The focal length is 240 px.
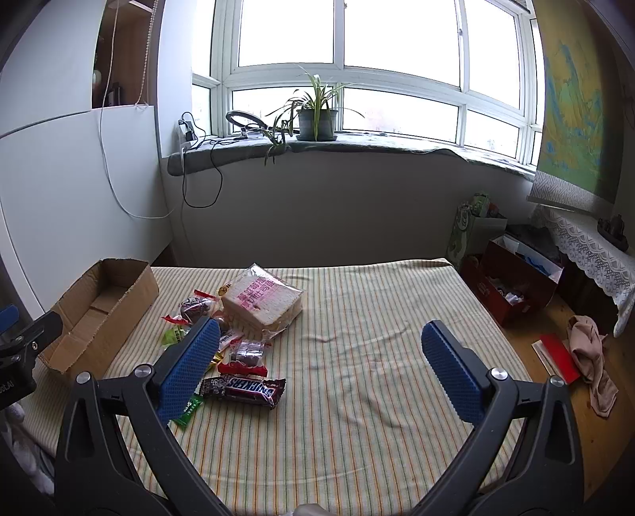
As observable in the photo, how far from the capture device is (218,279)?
1.395 ft

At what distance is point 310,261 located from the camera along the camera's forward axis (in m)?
0.899

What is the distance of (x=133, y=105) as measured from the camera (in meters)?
0.478

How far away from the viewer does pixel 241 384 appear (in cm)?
22.7

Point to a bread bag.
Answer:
(261, 301)

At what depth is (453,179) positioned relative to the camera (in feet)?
2.543

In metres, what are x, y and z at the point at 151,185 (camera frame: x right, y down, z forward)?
(-0.564, -0.219, 0.666)

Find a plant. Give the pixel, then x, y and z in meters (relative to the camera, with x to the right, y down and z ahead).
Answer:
[315, 115], at (-0.011, -0.419, 0.680)

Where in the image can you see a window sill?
[357,144]

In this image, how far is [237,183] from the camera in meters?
0.749

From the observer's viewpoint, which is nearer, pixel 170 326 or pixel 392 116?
pixel 170 326

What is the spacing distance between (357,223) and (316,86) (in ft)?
1.672

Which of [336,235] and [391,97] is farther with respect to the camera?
[391,97]

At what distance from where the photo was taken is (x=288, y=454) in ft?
0.578

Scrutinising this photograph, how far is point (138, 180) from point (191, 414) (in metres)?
0.702

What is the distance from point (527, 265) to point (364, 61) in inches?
55.85

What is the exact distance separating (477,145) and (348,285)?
1724 mm

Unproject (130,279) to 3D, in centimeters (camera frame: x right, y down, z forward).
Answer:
(-36.4, 5.5, 36.9)

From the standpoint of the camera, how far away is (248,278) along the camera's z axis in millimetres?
363

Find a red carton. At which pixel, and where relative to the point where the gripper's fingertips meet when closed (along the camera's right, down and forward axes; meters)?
(512, 286), offset (0.650, 0.084, 0.498)

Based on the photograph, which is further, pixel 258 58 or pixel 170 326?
pixel 258 58
